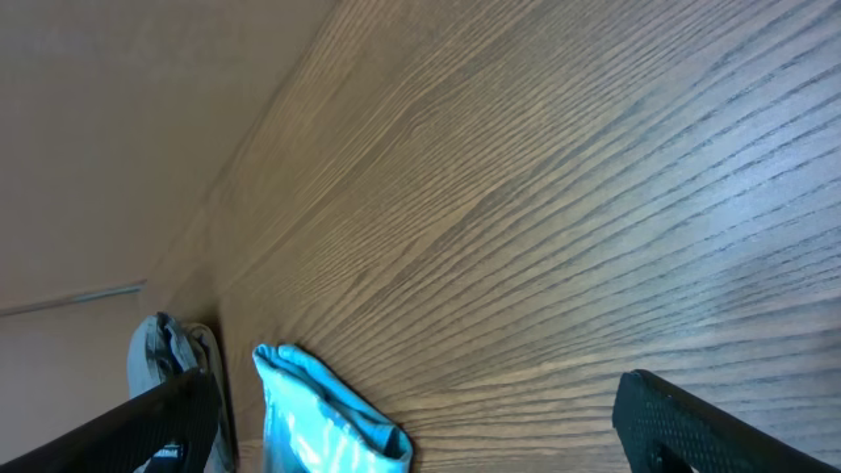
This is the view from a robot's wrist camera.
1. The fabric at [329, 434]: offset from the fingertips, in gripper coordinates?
0.085 meters to the left, then 0.269 meters down, then 0.216 meters forward
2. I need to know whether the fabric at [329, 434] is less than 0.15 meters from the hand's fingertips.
no
